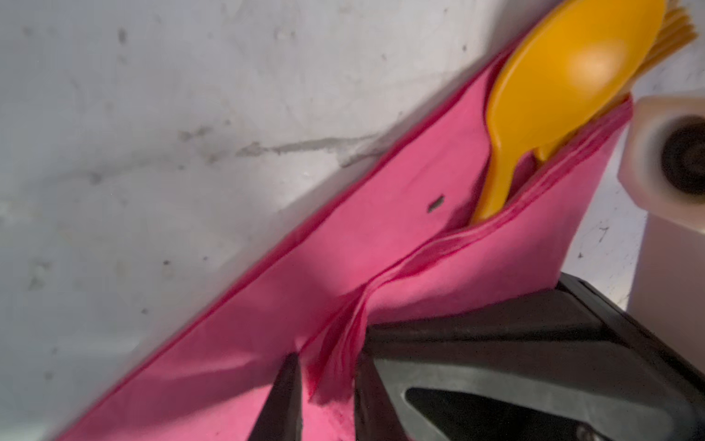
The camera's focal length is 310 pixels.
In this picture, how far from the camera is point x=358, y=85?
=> 67 mm
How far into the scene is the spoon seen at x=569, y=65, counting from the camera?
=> 82 mm
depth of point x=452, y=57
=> 76 mm
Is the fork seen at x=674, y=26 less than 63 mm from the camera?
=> no
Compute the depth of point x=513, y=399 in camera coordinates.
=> 95 mm
